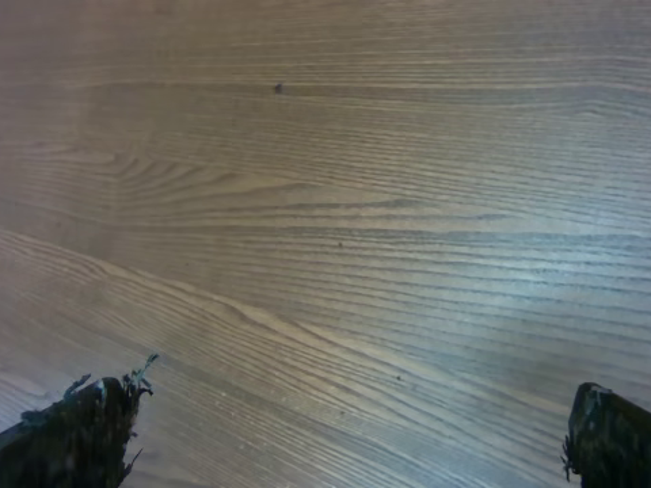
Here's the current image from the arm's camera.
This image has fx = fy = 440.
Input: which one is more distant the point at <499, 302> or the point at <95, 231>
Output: point at <95, 231>
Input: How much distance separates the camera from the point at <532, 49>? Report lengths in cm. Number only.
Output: 32.1
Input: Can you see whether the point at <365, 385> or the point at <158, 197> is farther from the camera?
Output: point at <158, 197>
